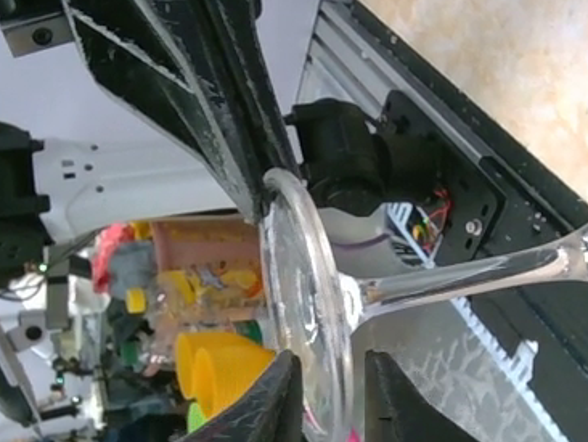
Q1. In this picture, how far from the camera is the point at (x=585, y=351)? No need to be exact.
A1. 43cm

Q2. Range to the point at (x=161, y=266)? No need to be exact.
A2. 87cm

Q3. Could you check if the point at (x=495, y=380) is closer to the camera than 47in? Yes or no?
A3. yes

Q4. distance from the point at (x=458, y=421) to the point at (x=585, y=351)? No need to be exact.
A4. 17cm

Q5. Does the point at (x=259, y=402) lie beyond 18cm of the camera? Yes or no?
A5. no

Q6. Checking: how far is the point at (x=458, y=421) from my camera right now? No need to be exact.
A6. 56cm

